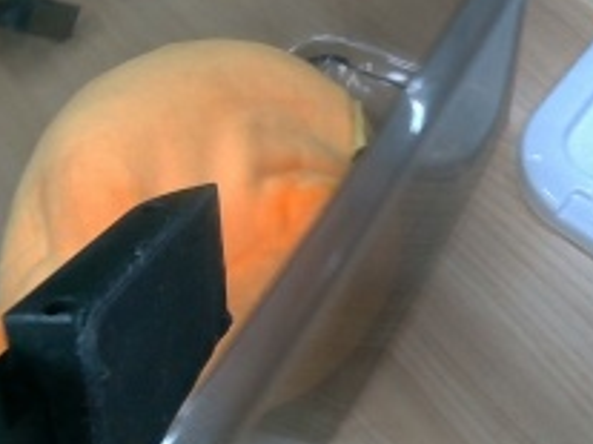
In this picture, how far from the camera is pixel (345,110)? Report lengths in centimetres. The range from the camera to pixel (345,110) is 20.0 centimetres.
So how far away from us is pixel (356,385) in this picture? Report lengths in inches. Pixel (356,385) is at a depth of 9.5 inches.
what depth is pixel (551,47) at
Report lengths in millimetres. The range from the camera to pixel (551,47) is 291 millimetres.
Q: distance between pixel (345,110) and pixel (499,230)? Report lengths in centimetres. Pixel (345,110) and pixel (499,230) are 9.8 centimetres apart.
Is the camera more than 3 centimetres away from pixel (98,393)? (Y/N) Y
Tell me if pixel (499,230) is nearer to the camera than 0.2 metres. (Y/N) N
